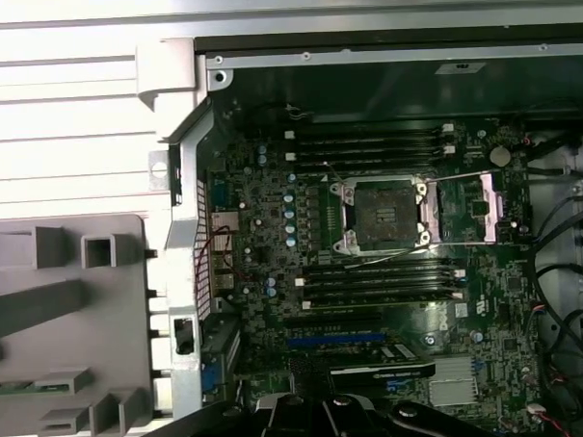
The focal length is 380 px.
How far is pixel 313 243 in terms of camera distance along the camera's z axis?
1.172 feet

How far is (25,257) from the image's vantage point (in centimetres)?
36.8

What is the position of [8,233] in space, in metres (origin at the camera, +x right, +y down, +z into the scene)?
(-0.252, 0.013, 0.333)

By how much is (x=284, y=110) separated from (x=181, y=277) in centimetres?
18.1

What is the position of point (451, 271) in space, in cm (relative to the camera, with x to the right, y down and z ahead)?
(14.9, 5.0, 35.5)

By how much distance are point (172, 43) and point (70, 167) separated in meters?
0.232

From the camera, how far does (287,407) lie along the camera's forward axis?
10.8cm

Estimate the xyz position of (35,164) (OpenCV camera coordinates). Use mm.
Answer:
(-258, -55, 379)

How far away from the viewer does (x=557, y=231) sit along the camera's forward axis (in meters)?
0.327

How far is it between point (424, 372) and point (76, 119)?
0.397 m

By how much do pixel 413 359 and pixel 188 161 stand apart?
0.733 feet

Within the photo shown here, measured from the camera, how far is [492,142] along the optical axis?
0.372 meters

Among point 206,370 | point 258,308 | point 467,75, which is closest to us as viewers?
point 206,370

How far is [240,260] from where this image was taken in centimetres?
35.6

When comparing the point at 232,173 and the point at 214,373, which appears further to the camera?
the point at 232,173

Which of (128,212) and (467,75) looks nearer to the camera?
(467,75)

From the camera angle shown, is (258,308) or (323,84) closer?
(323,84)

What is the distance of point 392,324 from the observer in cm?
36.2

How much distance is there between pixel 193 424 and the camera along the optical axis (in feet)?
0.310

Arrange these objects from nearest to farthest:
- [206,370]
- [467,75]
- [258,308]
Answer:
1. [206,370]
2. [467,75]
3. [258,308]

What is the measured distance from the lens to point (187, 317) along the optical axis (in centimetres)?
20.9

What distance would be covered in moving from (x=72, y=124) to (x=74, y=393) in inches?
10.18

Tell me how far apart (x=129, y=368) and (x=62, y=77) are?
300 mm
